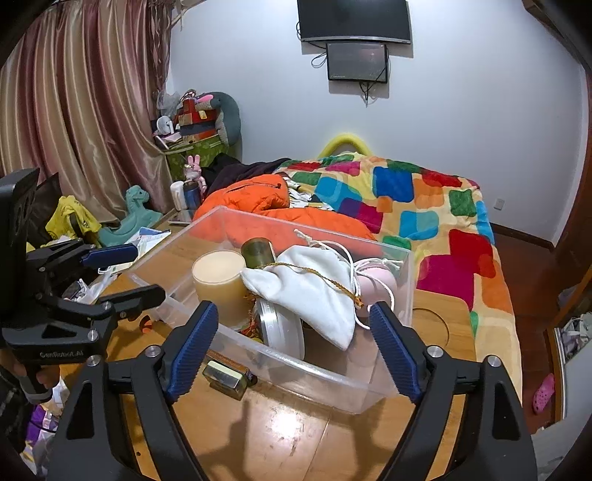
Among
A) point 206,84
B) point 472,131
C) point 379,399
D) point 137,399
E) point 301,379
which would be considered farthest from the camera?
point 206,84

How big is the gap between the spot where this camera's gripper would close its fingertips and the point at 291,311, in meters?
0.035

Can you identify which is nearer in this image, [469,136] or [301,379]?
[301,379]

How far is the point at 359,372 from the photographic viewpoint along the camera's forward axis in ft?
0.609

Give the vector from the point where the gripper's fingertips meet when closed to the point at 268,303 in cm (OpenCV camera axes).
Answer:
(-1.9, 0.8, 4.5)

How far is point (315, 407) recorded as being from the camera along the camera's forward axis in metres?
0.161

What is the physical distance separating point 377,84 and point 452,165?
0.768 meters

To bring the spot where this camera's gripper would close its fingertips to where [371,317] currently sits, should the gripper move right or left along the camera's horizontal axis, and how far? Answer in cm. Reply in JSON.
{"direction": "right", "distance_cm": 4.1}

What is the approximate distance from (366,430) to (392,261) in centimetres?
16.5

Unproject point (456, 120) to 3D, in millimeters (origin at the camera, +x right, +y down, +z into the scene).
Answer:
(1105, -840, 1062)

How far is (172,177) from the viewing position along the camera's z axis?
5.519ft

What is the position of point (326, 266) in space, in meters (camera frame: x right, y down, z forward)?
(0.028, 0.017, 0.183)

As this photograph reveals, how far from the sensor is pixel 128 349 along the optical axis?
7.66 inches

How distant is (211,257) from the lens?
219 mm

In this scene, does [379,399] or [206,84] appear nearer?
[379,399]

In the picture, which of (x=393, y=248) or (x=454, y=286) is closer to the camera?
(x=393, y=248)

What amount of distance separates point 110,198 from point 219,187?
1221mm

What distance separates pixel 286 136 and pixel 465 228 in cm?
148.5

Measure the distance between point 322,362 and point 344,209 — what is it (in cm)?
56.1

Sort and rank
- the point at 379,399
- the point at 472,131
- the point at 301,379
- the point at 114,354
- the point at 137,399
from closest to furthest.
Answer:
1. the point at 137,399
2. the point at 379,399
3. the point at 301,379
4. the point at 114,354
5. the point at 472,131

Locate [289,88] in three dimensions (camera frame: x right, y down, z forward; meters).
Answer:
(-0.018, -1.146, 1.387)

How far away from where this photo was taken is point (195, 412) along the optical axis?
150 millimetres

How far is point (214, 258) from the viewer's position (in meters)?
0.217

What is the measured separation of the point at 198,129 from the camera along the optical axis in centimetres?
149.3

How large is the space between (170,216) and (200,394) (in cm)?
112.4

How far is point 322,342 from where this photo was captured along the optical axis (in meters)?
0.216

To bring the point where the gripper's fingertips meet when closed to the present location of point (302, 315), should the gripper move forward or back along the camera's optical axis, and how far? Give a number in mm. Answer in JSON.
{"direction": "forward", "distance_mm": 28}
